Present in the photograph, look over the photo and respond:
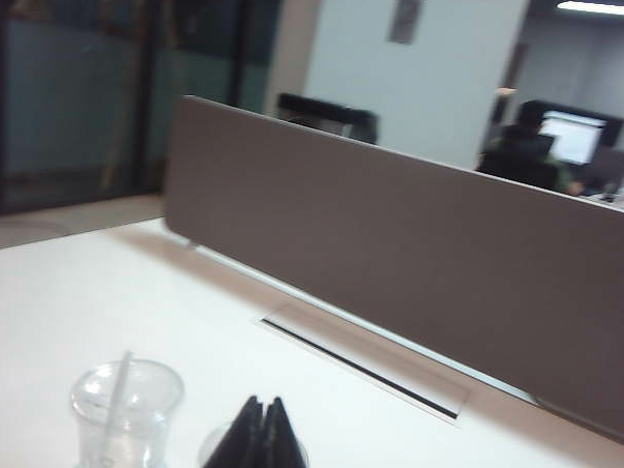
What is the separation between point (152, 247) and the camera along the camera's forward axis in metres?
1.093

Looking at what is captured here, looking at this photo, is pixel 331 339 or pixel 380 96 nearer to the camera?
pixel 331 339

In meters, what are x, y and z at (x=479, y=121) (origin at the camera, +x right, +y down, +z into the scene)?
(0.859, -0.576, 2.424)

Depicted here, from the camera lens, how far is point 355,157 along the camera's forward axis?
2.789ft

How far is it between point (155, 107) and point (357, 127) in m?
2.703

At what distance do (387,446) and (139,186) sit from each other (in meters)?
3.436

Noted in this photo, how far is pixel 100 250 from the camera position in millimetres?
1035

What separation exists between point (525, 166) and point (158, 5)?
2.696 metres

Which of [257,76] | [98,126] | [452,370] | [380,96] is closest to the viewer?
[452,370]

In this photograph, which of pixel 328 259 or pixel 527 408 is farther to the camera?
pixel 328 259

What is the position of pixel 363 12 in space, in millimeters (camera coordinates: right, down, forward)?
(220, -942, 2015)

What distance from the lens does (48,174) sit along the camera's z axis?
3.135 meters

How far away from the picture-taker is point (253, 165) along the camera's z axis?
0.968 m

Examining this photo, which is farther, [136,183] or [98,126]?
[136,183]

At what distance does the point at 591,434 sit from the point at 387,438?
0.351 metres

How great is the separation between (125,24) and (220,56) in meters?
0.822

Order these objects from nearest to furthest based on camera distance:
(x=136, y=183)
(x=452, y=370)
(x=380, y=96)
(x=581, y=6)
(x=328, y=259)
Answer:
(x=452, y=370) < (x=328, y=259) < (x=380, y=96) < (x=136, y=183) < (x=581, y=6)

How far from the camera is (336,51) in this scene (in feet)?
6.693

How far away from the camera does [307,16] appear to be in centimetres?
198.6

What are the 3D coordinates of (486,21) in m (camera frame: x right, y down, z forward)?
(0.816, -0.993, 2.210)

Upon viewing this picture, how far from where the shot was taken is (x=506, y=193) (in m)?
0.734

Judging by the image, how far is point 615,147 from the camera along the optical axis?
353.6 cm

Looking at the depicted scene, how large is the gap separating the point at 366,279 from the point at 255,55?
11.745 ft
